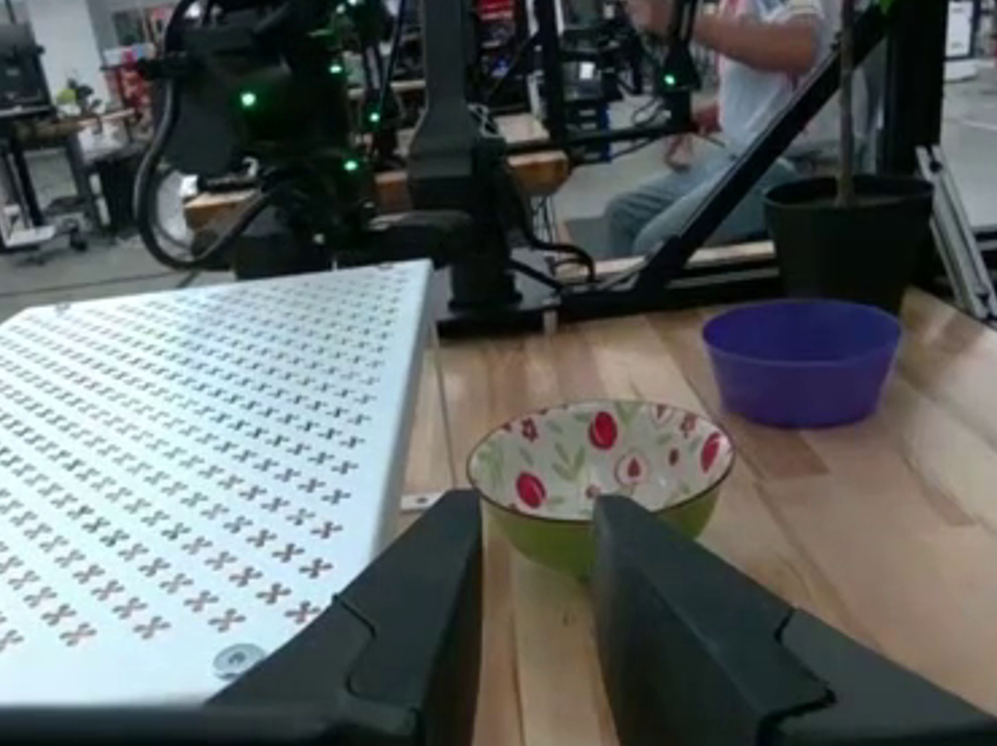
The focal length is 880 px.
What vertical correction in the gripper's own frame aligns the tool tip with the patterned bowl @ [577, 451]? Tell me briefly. Move the gripper 0.125 meters down.
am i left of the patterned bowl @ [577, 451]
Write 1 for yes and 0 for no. 1
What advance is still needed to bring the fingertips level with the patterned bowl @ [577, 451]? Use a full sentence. In the gripper's forward direction, the gap from the tips to the patterned bowl @ [577, 451] measures 0.308 meters.
